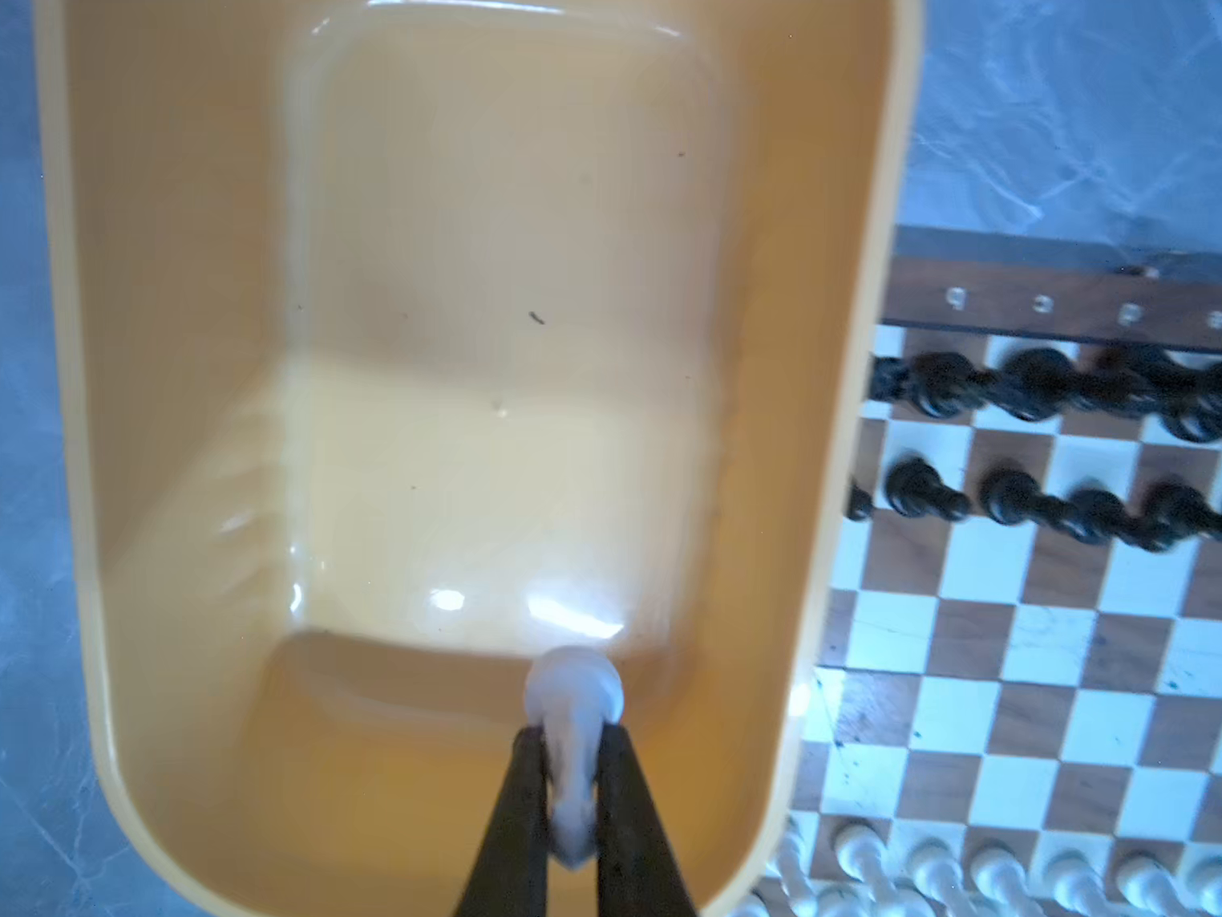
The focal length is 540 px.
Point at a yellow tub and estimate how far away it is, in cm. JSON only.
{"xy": [472, 236], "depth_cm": 16.7}
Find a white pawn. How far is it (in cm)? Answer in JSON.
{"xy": [1146, 882], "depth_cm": 18.1}
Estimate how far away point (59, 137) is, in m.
0.108
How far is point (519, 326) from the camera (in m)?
0.171
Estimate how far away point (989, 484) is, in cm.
16.5
